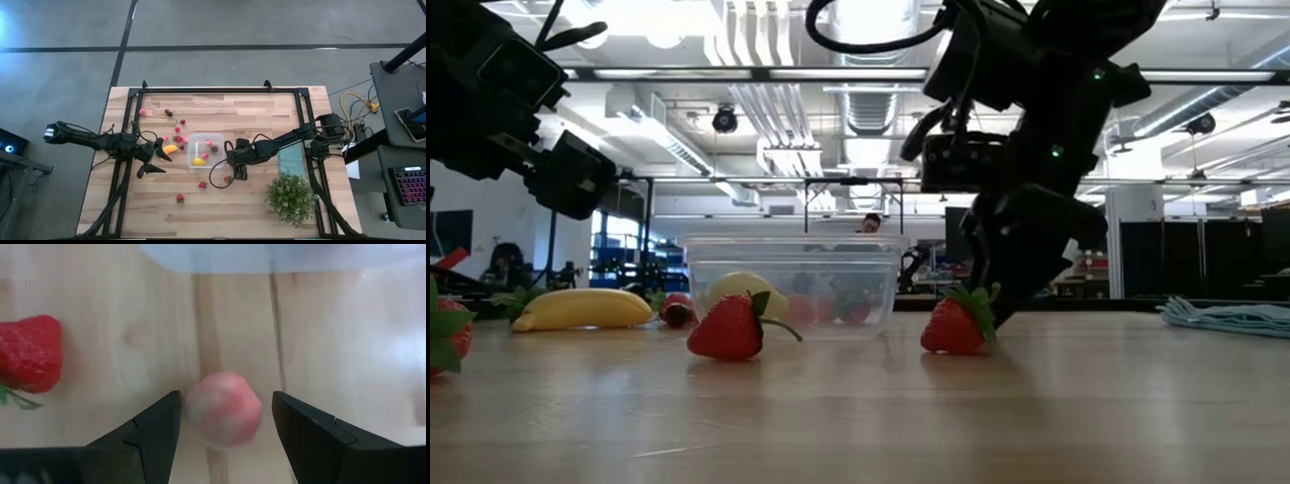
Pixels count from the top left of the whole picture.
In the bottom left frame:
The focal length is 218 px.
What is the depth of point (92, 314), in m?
0.109
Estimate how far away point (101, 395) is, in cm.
10.6
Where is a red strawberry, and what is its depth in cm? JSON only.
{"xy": [28, 352], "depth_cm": 8.4}
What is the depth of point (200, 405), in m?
0.103
